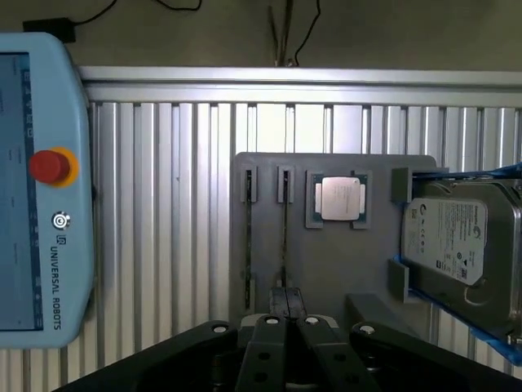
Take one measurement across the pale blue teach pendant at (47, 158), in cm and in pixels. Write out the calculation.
Real size ≈ 29.6 cm
Opposite edges: (47, 33), (47, 348)
Apparent size = 348 - 33 = 315 px
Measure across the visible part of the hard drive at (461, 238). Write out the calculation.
Real size ≈ 10.1 cm
Opposite edges: (461, 180), (461, 318)
Apparent size = 318 - 180 = 138 px
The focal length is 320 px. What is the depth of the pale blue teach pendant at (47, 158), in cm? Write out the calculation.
Depth = focal length * real size / apparent size = 320 * 29.6 / 315 = 30.1 cm
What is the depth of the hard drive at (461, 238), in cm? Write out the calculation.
Depth = focal length * real size / apparent size = 320 * 10.1 / 138 = 23.4 cm
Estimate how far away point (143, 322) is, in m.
0.342
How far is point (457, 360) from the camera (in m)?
0.083
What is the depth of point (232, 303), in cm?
33.9
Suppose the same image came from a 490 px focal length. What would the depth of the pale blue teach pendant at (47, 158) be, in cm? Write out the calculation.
Depth = focal length * real size / apparent size = 490 * 29.6 / 315 = 46.0 cm
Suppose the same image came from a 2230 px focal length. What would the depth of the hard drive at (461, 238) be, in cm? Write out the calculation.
Depth = focal length * real size / apparent size = 2230 * 10.1 / 138 = 163.2 cm
